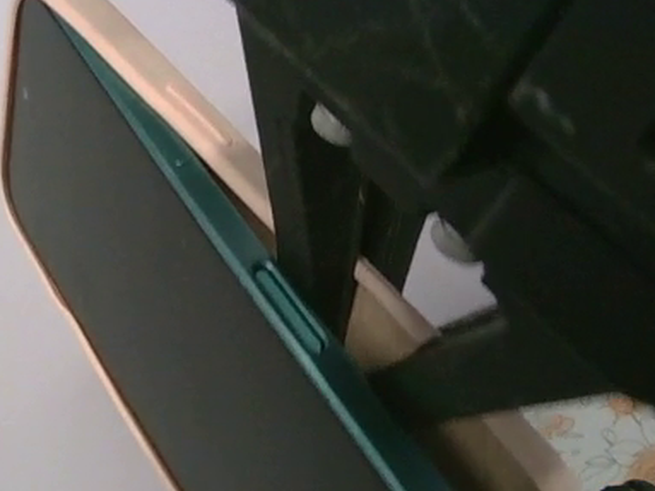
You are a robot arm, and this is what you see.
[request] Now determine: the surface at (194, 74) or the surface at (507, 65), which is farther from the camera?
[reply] the surface at (194, 74)
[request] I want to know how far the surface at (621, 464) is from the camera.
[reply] 371mm
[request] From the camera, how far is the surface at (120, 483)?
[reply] 416mm
